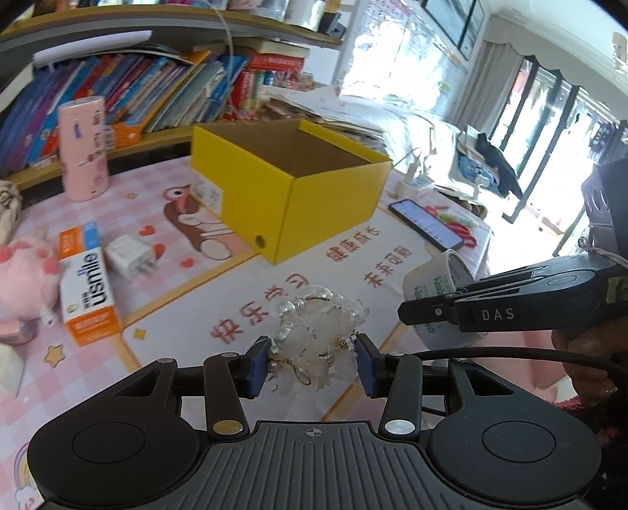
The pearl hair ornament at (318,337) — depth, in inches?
5.6 in.
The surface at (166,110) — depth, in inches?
20.8 in.
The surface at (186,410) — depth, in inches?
8.1 in.
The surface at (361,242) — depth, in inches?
18.0 in.
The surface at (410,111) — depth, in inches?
75.9 in.
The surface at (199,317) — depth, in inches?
11.0 in.
